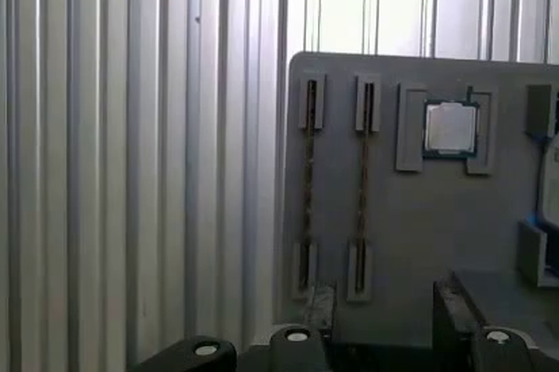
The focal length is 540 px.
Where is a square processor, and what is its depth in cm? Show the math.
Position in the image: (450, 121)
Opposite edges: (449, 157), (452, 101)
Size in pixels = sqrt((452 - 449)^2 + (157 - 101)^2) = 56 px
Real size ≈ 3.6 cm
Depth = focal length * real size / size in pixels = 540 * 3.6 / 56 = 34.7 cm
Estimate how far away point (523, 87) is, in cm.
35.8
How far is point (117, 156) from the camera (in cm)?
35.9
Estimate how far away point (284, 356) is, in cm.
10.2
